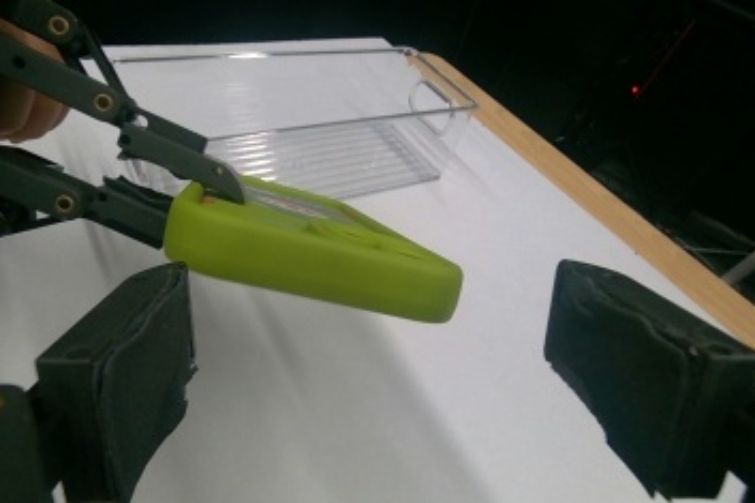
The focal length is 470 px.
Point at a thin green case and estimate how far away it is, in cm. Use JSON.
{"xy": [289, 240], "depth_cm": 10.2}
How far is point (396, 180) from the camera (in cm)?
39.8
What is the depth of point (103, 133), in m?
0.355
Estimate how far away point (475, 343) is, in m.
0.299
